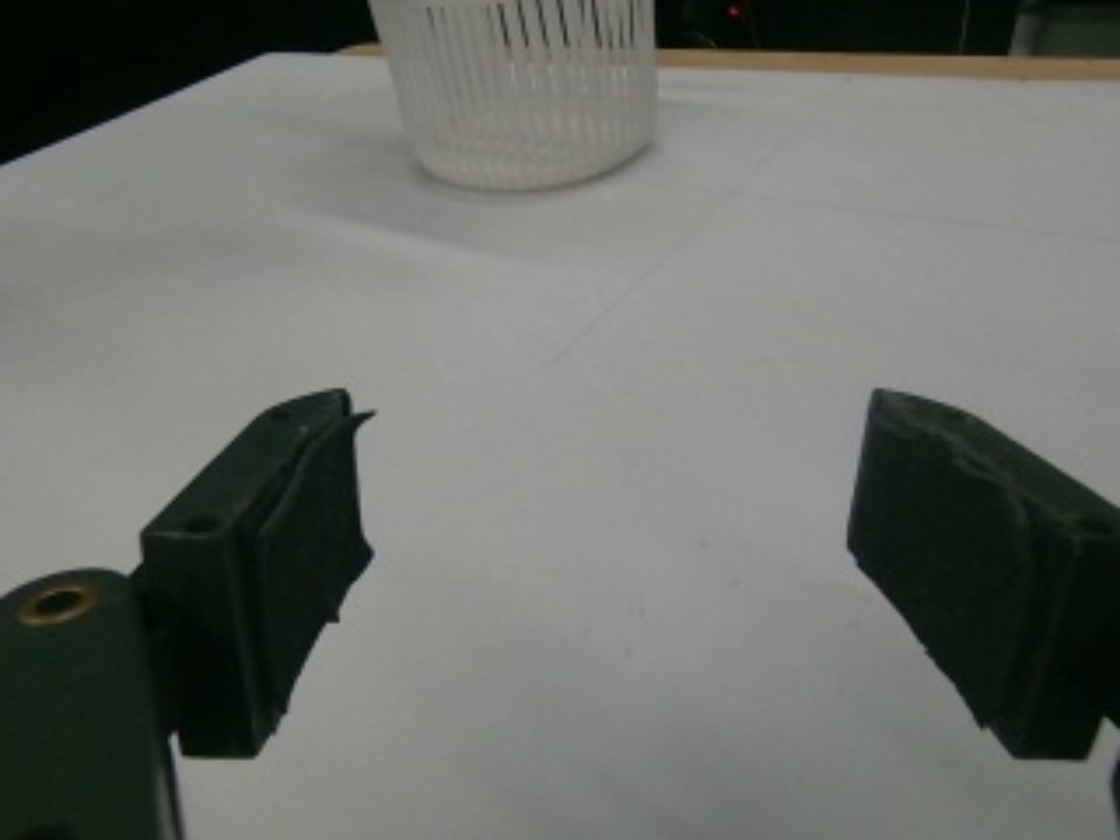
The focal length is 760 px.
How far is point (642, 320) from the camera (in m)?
0.253
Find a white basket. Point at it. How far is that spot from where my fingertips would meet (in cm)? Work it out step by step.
Where the fingertips would meet: pixel (605, 464), depth: about 11.2 cm
White basket: pixel (523, 75), depth: about 30.8 cm
Ahead = object depth - fingertip depth = 30.8 - 11.2 = 19.6 cm
Right of the fingertips: about -1.8 cm
Down from the fingertips: about -14.6 cm
Straight-line distance = sqrt(ahead^2 + right^2 + down^2) = sqrt(19.6^2 + (-1.8)^2 + (-14.6)^2) = 24.5 cm
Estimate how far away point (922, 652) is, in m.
0.150
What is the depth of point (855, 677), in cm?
14.8
